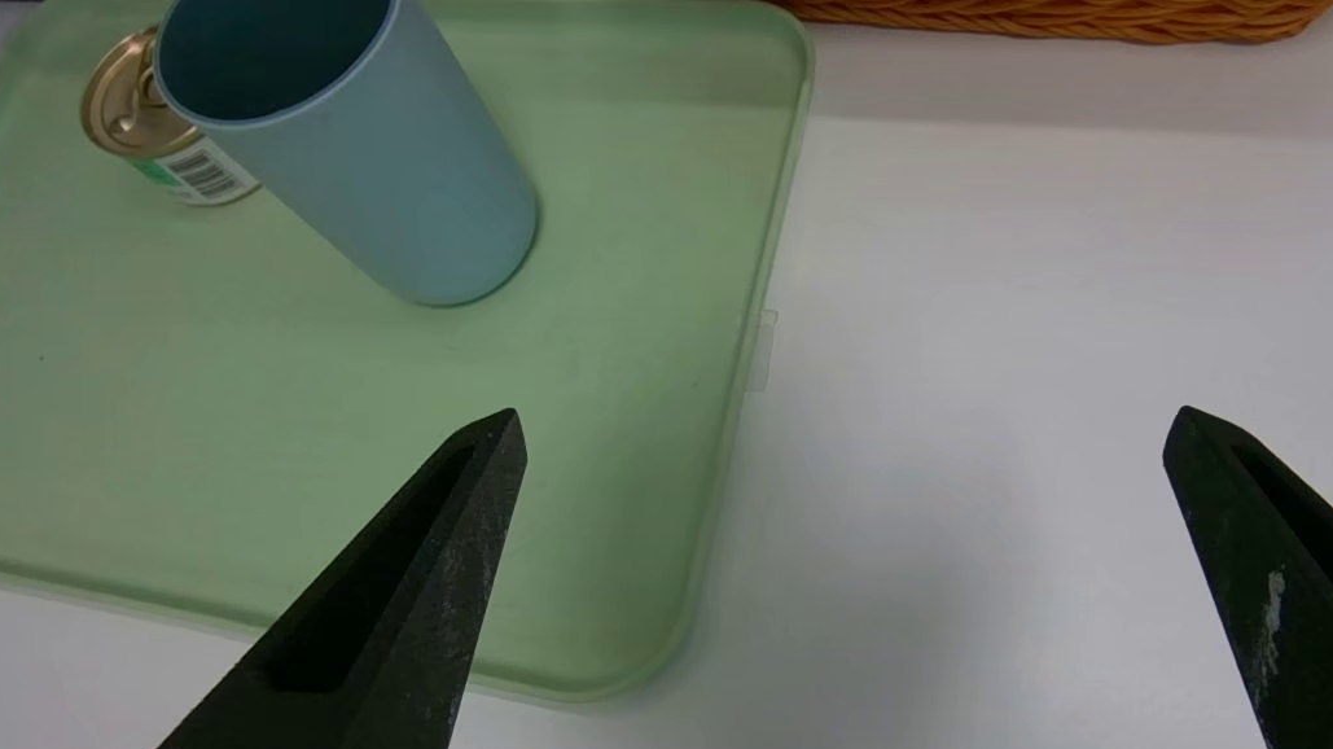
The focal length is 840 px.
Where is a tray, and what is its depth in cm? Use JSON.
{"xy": [196, 393], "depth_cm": 31.8}
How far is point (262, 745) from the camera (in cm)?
6.7
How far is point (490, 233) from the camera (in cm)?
28.7
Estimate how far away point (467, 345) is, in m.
0.306
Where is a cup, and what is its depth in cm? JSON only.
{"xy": [385, 147], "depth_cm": 23.3}
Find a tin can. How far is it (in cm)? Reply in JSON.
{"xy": [132, 125], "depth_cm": 32.2}
